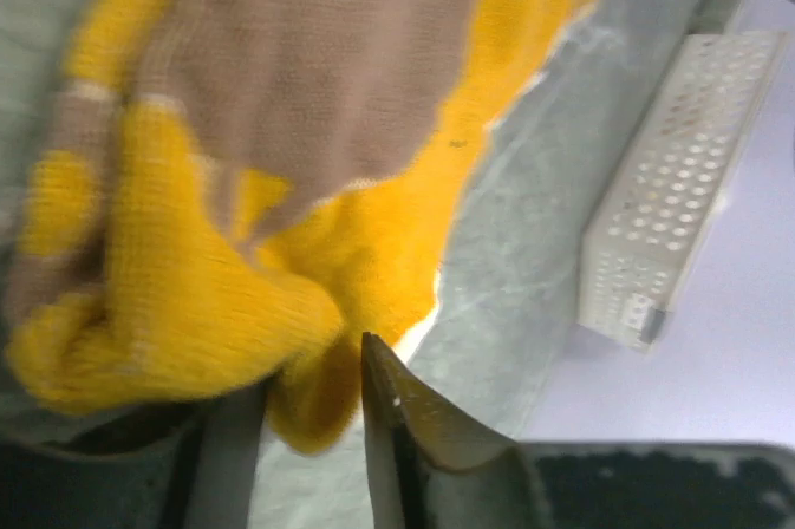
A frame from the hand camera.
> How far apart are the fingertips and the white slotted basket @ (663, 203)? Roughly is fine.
42 cm
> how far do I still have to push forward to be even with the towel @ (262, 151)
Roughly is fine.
1 cm
